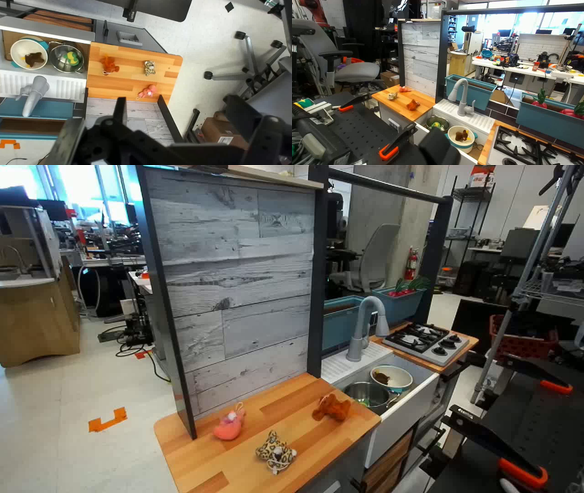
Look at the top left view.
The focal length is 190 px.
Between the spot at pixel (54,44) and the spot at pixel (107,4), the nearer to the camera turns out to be the spot at pixel (54,44).
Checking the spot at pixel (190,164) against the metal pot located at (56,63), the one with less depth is the spot at pixel (190,164).
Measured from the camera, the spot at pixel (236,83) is 151.9 centimeters away.
